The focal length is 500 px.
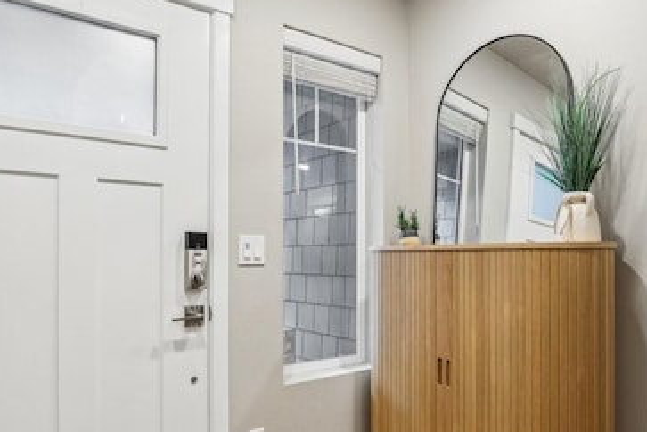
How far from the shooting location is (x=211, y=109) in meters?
1.97

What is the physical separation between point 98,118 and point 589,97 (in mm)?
1778

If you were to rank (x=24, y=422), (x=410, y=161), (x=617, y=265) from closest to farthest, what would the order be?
(x=24, y=422)
(x=617, y=265)
(x=410, y=161)

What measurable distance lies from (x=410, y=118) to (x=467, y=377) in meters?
1.40

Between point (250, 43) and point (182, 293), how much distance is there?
1.05 meters

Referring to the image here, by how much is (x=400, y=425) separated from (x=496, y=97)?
1.48 m

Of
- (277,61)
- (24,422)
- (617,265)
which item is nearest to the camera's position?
(24,422)

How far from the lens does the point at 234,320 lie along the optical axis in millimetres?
1964

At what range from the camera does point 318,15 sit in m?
2.35

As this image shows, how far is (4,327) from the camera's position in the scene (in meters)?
1.47

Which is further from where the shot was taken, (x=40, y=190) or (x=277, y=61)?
(x=277, y=61)

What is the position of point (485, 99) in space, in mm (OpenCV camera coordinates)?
(720, -511, 2329)

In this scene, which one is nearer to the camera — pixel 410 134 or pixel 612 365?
pixel 612 365

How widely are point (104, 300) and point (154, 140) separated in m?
0.59

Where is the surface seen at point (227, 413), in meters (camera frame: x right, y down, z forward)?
(-0.38, 0.78, 1.89)

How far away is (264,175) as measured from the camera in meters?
2.11

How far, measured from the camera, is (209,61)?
1.98 metres

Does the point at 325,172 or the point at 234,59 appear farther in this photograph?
the point at 325,172

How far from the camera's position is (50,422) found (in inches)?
60.1

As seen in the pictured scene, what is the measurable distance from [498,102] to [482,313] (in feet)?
3.23

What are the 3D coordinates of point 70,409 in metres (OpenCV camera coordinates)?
(-0.83, 0.63, 1.56)

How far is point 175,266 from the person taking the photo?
5.99ft

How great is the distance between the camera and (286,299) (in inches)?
90.0
